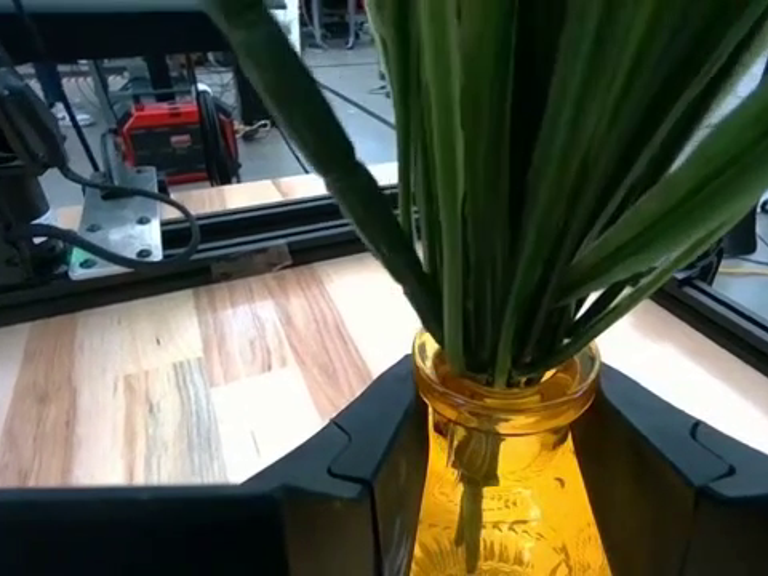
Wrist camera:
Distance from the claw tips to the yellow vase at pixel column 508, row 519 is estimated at 1.1 in.
